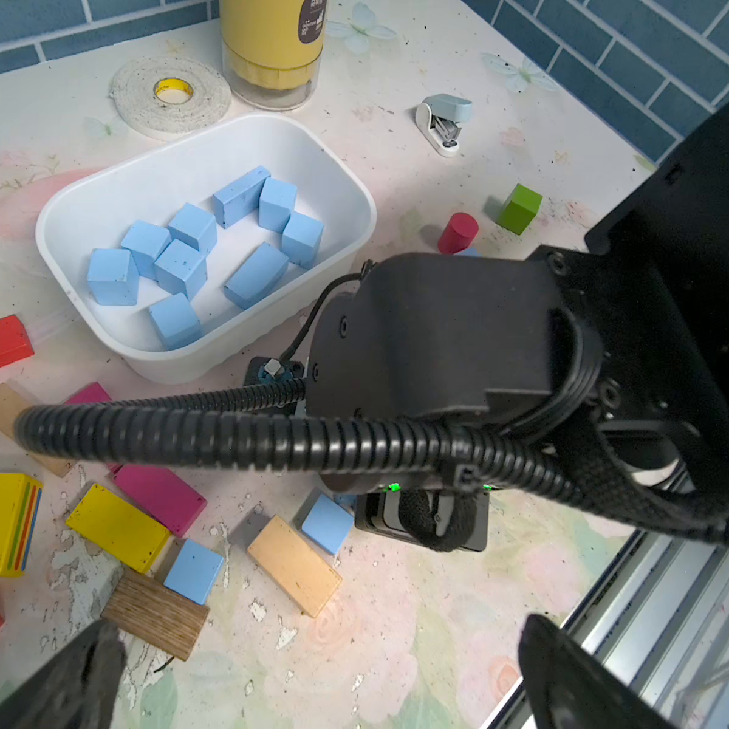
### Which of the striped brown block seen at x=154, y=615 or the magenta block seen at x=159, y=499 has the larger y coordinate if y increases downward in the image?
the striped brown block

### In a top-bottom mirrored copy of this photo, which side shows the yellow block seen at x=117, y=526, right or left?
left

